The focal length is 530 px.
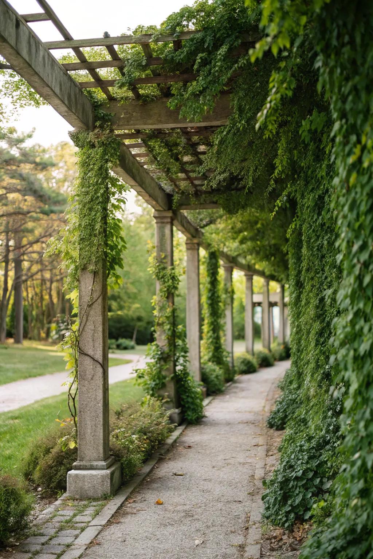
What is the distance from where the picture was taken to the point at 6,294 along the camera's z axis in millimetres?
26562

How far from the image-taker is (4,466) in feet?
21.1

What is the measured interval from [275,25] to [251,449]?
6.48 m

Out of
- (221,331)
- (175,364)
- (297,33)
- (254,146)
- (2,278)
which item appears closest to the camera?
(297,33)

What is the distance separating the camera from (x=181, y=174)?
8000 mm

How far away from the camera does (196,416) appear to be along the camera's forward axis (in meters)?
9.73

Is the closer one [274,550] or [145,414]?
[274,550]

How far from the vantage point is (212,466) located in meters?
6.84

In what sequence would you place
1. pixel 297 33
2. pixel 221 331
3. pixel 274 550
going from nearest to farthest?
pixel 297 33 → pixel 274 550 → pixel 221 331

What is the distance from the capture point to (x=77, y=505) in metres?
5.23

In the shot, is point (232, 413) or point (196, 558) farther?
point (232, 413)

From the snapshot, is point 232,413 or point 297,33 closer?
point 297,33

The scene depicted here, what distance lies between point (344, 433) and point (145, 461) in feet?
15.4

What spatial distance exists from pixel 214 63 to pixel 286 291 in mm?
35453

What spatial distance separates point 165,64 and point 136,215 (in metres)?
32.1

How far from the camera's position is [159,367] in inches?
363

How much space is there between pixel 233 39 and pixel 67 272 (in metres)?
2.94

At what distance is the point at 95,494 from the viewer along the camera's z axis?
5.46 meters

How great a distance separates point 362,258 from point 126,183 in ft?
16.3

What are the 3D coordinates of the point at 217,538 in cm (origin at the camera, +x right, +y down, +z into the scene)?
(26, 217, 445)

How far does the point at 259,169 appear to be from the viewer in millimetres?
5430

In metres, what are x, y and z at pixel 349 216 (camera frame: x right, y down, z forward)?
(0.81, -0.31, 2.64)

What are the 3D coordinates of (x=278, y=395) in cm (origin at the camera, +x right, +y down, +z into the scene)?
(220, 277, 1269)
